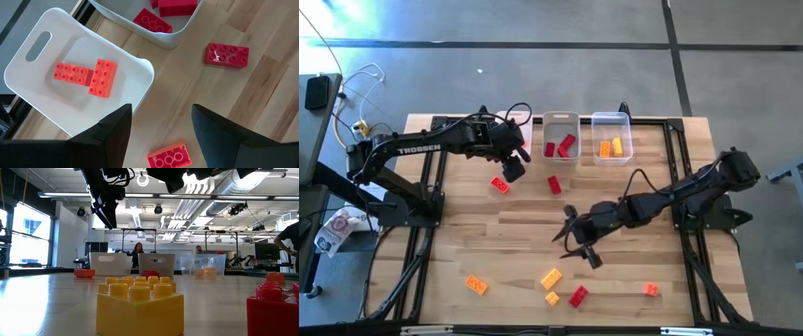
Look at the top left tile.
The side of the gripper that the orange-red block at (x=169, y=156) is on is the right.
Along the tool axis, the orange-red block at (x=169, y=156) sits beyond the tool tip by 8.7 cm.
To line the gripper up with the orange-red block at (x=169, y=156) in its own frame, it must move 12.9 cm down.
